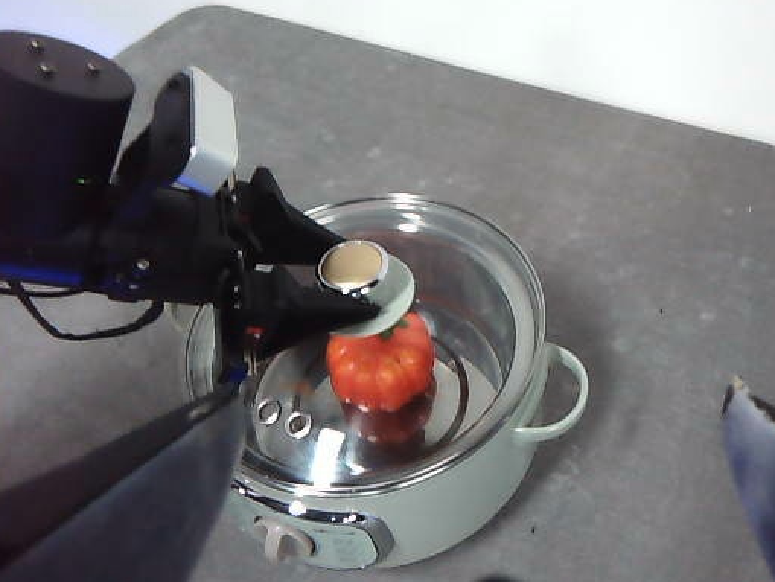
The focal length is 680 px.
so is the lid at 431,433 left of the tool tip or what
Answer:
Yes
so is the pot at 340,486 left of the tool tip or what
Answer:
Yes
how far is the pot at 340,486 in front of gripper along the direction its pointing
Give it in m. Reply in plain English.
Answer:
Ignoring sideways offset, the pot at 340,486 is ahead of the fingertips along the approach axis by 0.203 m.
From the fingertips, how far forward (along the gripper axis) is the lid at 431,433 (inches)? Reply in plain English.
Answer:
To be level with the lid at 431,433, the gripper must still advance 13.3 in.
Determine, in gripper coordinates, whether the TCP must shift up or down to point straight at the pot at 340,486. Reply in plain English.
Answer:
In the gripper's own frame, pointing straight at the pot at 340,486 requires the gripper to move down.
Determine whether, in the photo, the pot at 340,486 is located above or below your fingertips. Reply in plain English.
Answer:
In the photo, the pot at 340,486 is below the fingertips.
